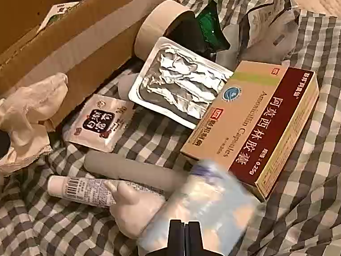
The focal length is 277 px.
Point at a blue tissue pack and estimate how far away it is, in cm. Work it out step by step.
Position in the image: (209, 206)
Edge pixels: (167, 200), (230, 252)
Size in pixels = sqrt((230 - 167)**2 + (252 - 200)**2) = 82 px
True size ~ 5.1 cm
Depth = focal length * true size / size in pixels = 277 * 5.1 / 82 = 17.2 cm
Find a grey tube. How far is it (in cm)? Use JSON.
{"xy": [128, 170], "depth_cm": 24.0}
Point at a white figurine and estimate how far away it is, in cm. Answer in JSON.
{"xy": [133, 210], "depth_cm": 18.5}
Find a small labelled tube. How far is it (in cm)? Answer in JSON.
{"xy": [79, 190], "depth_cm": 22.7}
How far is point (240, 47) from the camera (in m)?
0.294
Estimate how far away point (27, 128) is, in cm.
16.2
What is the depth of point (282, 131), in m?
0.179
